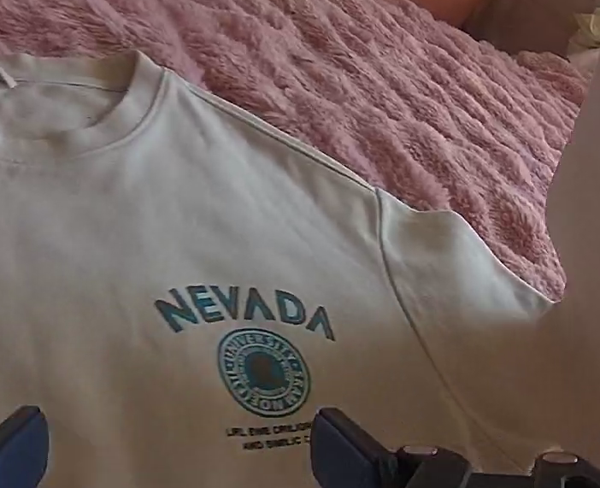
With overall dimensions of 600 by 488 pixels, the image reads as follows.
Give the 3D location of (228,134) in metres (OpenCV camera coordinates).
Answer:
(-0.044, -0.069, 0.396)

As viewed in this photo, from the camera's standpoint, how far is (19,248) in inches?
9.86

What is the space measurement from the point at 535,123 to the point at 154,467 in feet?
2.576

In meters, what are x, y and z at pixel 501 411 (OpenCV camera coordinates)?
(0.117, 0.092, 0.340)

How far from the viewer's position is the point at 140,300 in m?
0.269

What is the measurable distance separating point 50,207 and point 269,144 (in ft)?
0.594

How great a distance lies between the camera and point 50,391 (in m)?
0.215

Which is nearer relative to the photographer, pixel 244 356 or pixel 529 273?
pixel 244 356

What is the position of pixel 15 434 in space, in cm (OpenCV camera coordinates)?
(-5.4, 3.7, 11.0)

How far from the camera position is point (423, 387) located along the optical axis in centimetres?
32.4

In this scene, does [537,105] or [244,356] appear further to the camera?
[537,105]

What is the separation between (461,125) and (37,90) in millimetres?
473

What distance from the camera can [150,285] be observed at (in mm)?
278

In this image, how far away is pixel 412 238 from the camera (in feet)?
1.384

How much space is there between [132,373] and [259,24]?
0.415 metres

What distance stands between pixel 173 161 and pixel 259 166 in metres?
0.067

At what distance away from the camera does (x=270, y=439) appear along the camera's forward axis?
25.3 centimetres

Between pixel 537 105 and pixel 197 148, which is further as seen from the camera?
pixel 537 105

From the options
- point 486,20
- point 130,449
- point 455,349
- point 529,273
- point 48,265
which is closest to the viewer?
point 130,449

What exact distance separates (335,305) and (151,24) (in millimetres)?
264

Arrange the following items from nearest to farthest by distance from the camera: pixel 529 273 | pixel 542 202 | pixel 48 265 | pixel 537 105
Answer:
pixel 48 265 < pixel 529 273 < pixel 542 202 < pixel 537 105

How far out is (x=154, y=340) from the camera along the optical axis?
0.257m

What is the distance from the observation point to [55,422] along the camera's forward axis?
0.679 feet
